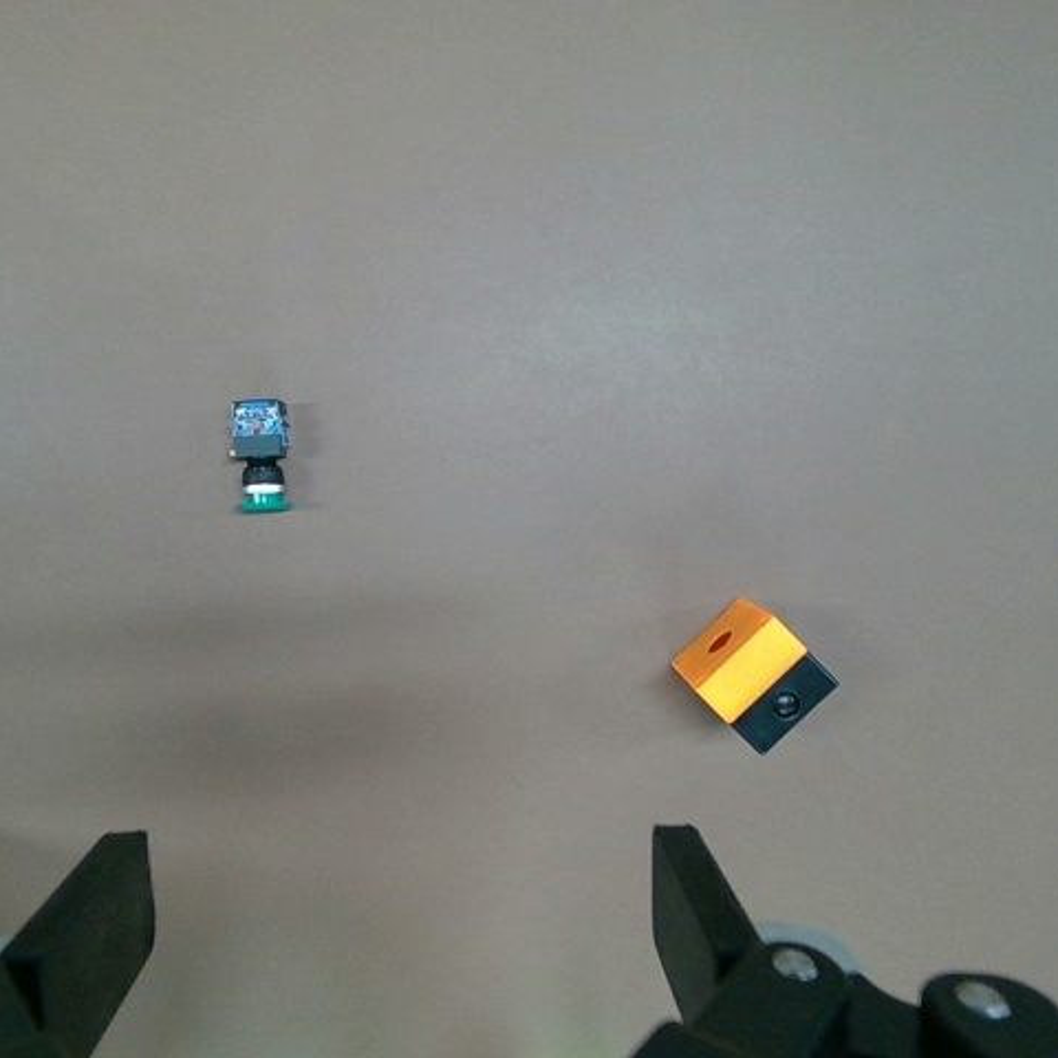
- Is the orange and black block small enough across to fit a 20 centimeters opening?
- Yes
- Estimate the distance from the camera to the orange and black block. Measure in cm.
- 56.1 centimeters
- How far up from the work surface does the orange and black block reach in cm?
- 7.6 centimeters
